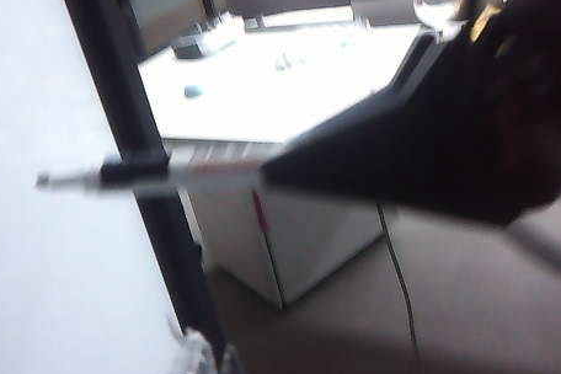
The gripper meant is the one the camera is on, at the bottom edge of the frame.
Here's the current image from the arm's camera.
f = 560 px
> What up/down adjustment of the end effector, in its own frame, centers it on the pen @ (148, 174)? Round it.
4 cm down
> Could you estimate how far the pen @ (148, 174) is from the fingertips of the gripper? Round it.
13 cm
